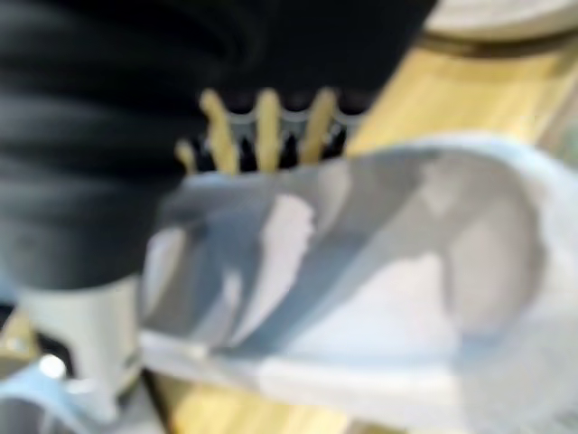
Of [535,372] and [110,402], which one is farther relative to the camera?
[110,402]

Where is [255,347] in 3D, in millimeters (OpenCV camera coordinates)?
(-9, 49, 120)

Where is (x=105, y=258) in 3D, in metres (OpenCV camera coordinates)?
(-0.042, 0.007, 0.071)

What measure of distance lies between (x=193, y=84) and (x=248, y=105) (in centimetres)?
5.9

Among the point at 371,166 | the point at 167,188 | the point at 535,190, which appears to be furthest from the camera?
the point at 371,166

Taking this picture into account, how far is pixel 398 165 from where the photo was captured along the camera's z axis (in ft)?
0.394

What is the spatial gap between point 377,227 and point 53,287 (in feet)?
0.365

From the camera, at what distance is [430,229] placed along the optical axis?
0.373 feet

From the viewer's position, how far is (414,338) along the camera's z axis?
0.327ft

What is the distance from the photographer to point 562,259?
3.08 inches

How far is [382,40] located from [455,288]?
0.281 feet

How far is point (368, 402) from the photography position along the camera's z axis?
3.90 inches

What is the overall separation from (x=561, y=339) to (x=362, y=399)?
60mm

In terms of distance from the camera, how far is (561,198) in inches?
3.30

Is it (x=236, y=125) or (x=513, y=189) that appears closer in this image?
(x=513, y=189)

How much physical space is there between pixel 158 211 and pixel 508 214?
0.116 metres

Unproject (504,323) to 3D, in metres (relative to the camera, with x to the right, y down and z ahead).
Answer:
(0.074, 0.030, 0.092)

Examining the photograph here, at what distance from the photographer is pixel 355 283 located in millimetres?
117

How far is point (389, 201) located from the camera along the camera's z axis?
0.395ft

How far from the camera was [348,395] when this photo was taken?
0.331 ft

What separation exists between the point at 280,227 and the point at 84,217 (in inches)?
3.45

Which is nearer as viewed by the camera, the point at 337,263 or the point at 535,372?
the point at 535,372

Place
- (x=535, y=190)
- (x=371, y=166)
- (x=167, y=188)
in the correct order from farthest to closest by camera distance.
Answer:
(x=371, y=166), (x=535, y=190), (x=167, y=188)
